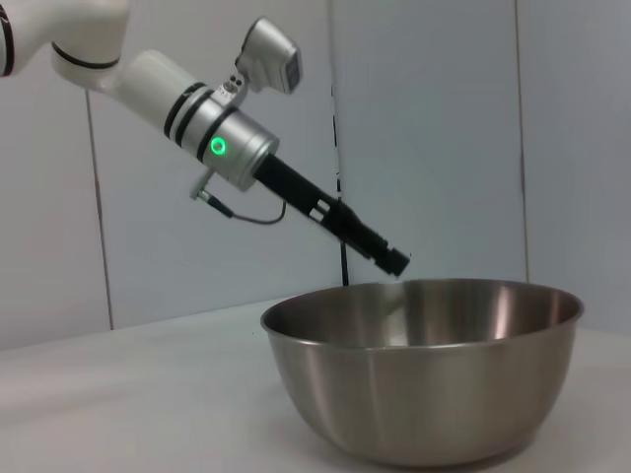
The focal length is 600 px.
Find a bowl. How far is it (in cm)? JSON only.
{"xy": [415, 373], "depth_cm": 32.3}
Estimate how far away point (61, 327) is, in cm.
80.7
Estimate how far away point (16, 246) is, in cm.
77.3
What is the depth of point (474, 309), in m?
0.480
